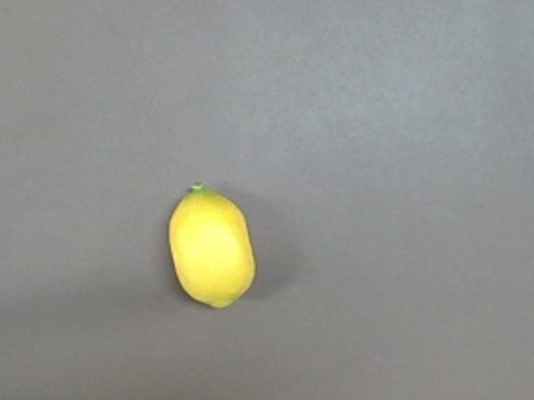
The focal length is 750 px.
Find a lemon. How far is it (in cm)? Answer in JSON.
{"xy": [210, 235], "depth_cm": 53.7}
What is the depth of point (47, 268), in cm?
59.4
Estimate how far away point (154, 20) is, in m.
0.56
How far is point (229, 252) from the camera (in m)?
0.54
